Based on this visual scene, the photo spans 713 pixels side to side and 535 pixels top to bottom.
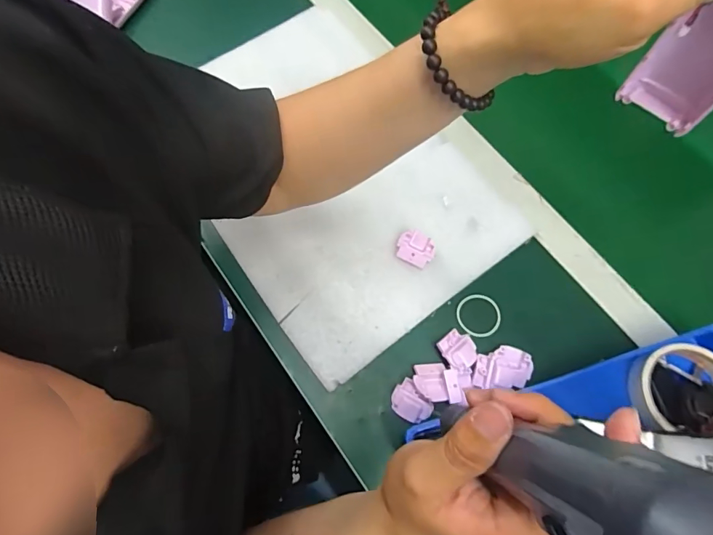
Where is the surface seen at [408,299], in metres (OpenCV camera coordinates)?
(0.052, 0.033, 0.444)

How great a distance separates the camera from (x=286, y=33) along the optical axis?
555mm

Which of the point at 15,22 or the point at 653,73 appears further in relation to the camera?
the point at 653,73

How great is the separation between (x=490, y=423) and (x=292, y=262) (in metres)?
0.29

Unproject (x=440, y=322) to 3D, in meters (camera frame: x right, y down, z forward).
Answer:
(0.083, 0.055, 0.440)

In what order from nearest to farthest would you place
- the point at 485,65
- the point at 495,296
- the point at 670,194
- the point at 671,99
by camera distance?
the point at 485,65 < the point at 671,99 < the point at 495,296 < the point at 670,194

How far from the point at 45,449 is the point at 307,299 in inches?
10.97

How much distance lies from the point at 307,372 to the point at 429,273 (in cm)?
16.1

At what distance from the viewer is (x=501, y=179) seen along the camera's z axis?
49.2 centimetres

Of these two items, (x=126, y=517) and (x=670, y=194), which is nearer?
(x=126, y=517)

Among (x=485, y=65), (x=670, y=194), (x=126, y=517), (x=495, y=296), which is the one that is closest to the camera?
(x=126, y=517)

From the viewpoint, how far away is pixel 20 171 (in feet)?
0.55

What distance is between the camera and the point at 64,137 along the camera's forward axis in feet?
0.59

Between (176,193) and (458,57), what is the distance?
0.585 feet

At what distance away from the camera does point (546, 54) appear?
216 mm

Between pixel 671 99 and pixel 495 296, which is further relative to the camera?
pixel 495 296

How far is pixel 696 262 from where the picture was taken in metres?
0.66

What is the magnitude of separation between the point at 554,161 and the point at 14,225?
2.678 ft

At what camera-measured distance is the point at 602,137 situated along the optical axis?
71.3cm

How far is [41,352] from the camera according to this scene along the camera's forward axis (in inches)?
6.30

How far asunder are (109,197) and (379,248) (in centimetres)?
28.8

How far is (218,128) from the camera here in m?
0.27

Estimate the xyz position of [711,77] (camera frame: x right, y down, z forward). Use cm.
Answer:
(18.3, -9.8, 24.0)
